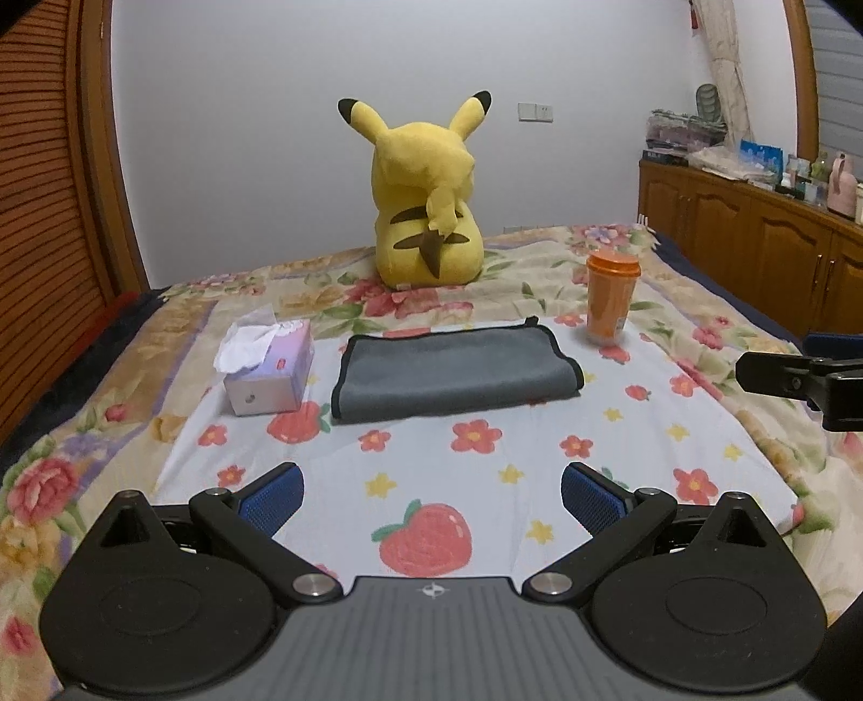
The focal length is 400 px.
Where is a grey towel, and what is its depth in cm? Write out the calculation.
Location: (505, 366)
Opposite edges: (337, 381), (569, 357)
Apparent size = √((569 − 337)² + (381 − 357)²) = 233 px
Real size ≈ 30.3 cm
Depth = focal length × real size ÷ apparent size = 400 × 30.3 ÷ 233 = 52.0 cm
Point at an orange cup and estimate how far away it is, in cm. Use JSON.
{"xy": [612, 273], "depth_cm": 50.5}
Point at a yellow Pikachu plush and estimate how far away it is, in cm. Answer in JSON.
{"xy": [430, 239], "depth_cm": 75.4}
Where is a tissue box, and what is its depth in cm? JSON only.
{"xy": [271, 387], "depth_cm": 45.6}
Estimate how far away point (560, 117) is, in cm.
155.5
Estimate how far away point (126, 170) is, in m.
1.310
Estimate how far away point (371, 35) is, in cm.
124.8
